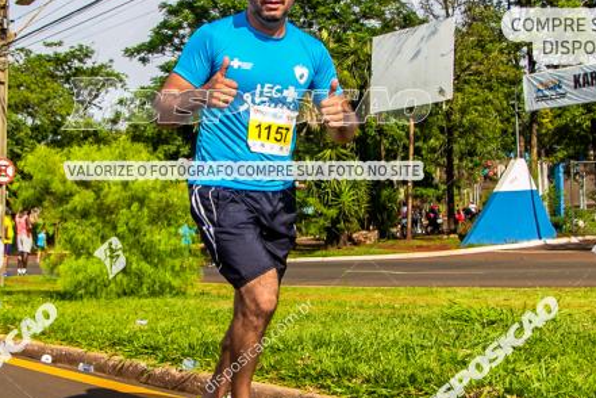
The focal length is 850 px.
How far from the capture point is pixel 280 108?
3.86 m

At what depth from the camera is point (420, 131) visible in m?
32.5

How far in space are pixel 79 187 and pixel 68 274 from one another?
1.20 m

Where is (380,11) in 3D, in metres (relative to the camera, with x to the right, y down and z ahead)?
(3.53, -8.07, 36.47)

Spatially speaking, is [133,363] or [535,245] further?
[535,245]

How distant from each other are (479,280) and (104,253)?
20.5ft

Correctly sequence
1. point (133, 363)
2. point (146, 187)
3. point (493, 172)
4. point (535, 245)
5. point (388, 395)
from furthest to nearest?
point (493, 172) → point (535, 245) → point (146, 187) → point (133, 363) → point (388, 395)

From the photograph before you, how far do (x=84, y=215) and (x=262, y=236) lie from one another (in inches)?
321

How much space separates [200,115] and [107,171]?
809cm

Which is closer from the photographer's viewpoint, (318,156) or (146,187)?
(146,187)

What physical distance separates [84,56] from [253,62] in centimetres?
5511

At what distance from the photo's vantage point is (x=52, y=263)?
12.1 meters

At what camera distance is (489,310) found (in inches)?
291

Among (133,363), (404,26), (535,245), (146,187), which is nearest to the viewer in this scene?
(133,363)

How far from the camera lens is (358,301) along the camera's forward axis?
10.4 metres

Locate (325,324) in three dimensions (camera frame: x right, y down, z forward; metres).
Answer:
(0.23, 1.07, 7.34)

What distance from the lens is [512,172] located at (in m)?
26.1

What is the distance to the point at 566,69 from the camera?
23671mm

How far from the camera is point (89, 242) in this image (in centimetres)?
1134

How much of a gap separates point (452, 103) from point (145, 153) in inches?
846

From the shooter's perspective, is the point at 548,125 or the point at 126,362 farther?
the point at 548,125

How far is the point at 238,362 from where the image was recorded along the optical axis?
3866 millimetres

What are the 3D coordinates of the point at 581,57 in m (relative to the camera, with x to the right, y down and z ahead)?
(9.03, -4.52, 27.48)
